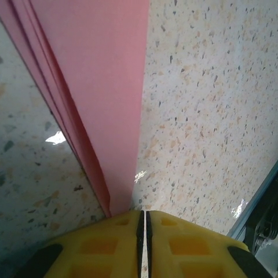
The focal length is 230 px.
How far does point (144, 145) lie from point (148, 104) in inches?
0.62

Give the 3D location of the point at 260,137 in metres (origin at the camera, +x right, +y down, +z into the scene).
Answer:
(0.105, -0.001, 0.192)

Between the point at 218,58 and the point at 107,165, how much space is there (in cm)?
7.5

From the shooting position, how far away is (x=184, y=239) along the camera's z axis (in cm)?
6.8

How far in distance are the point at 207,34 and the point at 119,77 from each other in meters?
0.051

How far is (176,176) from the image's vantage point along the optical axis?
10.9 centimetres

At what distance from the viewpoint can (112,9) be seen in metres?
0.061

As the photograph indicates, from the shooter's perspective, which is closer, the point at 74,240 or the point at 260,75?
the point at 74,240

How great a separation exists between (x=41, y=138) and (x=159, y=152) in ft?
0.163

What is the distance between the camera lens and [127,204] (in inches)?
3.45

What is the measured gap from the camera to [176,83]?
0.296ft

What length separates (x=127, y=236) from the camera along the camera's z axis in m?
0.068

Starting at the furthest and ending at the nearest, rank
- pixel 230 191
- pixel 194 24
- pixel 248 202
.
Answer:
pixel 248 202
pixel 230 191
pixel 194 24

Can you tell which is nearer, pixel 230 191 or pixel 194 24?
pixel 194 24

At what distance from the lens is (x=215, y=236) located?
6.8 cm

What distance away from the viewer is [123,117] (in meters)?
0.075

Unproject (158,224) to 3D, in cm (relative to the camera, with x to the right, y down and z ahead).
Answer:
(0.6, 2.9, 7.5)

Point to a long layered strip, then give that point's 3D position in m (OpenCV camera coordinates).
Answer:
(101,87), at (-0.011, -0.015, 0.066)
